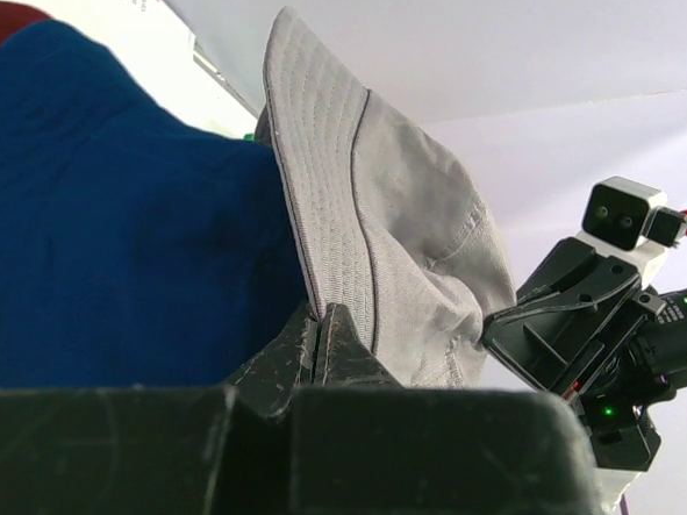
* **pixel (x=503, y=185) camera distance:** 936 mm
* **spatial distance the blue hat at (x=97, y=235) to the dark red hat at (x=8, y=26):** 104 mm
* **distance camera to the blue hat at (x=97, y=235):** 162 mm
